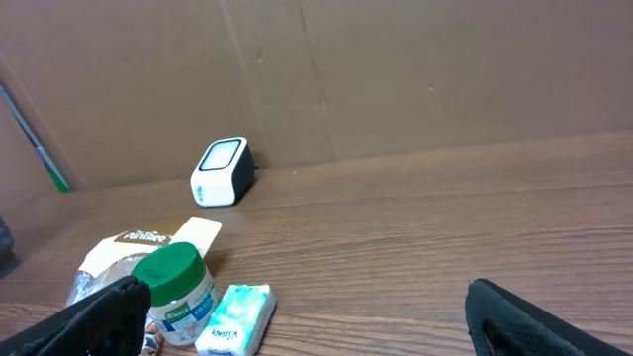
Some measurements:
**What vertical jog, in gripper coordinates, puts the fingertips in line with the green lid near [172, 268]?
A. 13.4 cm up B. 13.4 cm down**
B. 13.4 cm down

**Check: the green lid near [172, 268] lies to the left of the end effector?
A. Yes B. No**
A. Yes

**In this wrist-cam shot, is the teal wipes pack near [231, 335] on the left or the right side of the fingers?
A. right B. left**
B. left

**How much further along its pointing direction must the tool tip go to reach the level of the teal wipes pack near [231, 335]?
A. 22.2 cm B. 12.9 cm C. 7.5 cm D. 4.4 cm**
B. 12.9 cm

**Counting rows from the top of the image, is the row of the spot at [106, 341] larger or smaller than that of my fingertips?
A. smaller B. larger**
B. larger

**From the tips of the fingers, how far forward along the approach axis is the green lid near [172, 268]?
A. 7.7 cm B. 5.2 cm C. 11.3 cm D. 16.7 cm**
D. 16.7 cm

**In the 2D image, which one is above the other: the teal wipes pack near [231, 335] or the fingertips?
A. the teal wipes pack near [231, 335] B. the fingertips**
B. the fingertips

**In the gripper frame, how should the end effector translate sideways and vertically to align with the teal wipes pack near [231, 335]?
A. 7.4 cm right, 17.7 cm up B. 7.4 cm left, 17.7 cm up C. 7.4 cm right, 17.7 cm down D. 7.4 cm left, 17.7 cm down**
D. 7.4 cm left, 17.7 cm down

